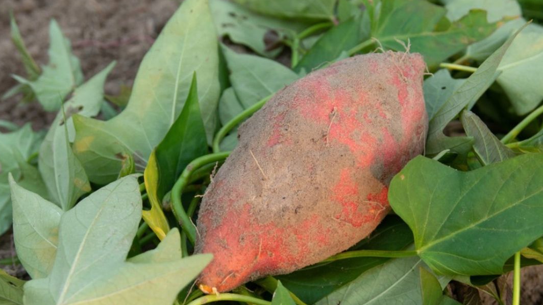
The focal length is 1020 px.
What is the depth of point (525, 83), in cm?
60.3
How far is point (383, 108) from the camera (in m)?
0.503
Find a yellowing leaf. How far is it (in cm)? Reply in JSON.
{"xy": [542, 64], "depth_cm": 60.6}
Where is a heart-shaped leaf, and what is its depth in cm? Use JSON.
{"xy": [157, 92], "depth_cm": 56.7}
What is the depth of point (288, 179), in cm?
48.8
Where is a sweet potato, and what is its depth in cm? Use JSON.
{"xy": [312, 169], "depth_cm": 48.9}
